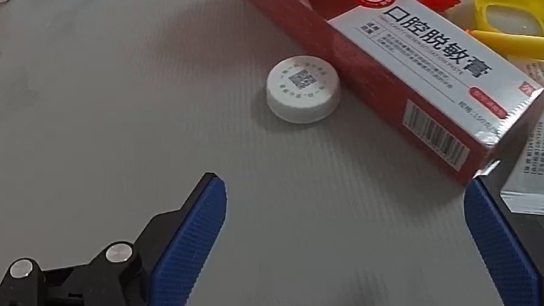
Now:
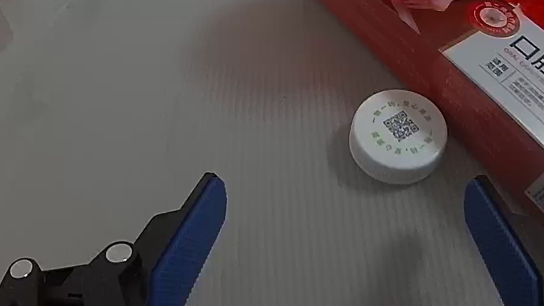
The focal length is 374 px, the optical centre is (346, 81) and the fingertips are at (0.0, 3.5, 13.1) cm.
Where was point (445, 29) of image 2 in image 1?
[332, 6]
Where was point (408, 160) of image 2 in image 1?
[306, 102]
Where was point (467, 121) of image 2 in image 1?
[353, 73]
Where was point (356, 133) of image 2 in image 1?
[270, 88]
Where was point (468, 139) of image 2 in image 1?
[356, 87]
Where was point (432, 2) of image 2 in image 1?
out of view
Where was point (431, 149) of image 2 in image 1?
[324, 93]
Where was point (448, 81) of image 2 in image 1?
[336, 44]
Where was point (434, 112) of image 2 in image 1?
[329, 69]
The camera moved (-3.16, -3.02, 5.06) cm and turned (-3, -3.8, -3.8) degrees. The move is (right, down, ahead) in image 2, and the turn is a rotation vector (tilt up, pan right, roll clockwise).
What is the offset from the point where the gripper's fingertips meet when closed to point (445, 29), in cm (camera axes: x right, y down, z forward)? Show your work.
Match in image 1: (332, 6)
Lens distortion: small
Corrected for the turn = (332, 6) rotated by (3, 3.8, 3.8) degrees = (363, -15)
Disparity in x = 363 - 445 = -82 px
Pixels from centre = 363 - 346 = 17 px
Depth = (focal length * move right - pixels from centre * move ahead) / disparity = (374 * (-3.16) - 17 * 5.06) / (-82) = (-1181.84 - 86.02) / (-82) = -1267.86 / (-82) = 15.5 cm
Right of the camera ≈ 4.3 cm
Down from the camera ≈ -2.2 cm
Offset = (right, down, depth) - fingertips = (4.3, -2.2, 15.5) - (0.0, 3.5, 13.1) = (4.3, -5.7, 2.4) cm
Between the fingers? no
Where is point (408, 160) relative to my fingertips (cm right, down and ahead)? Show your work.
Match in image 1: (306, 102)
Lens distortion: small
Corrected for the turn = (306, 102) rotated by (3, 3.8, 3.8) degrees = (330, 80)
Disparity in y = 80 - 160 = -80 px
Pixels from centre = 80 - 81 = -1 px
Depth = (focal length * move down - pixels from centre * move ahead) / disparity = (374 * (-3.02) - (-1) * 5.06) / (-80) = (-1129.48 - (-5.06)) / (-80) = -1124.42 / (-80) = 14.1 cm
Right of the camera ≈ 2.4 cm
Down from the camera ≈ 3.1 cm
Offset = (right, down, depth) - fingertips = (2.4, 3.1, 14.1) - (0.0, 3.5, 13.1) = (2.4, -0.4, 1.0) cm
Between the fingers? maybe
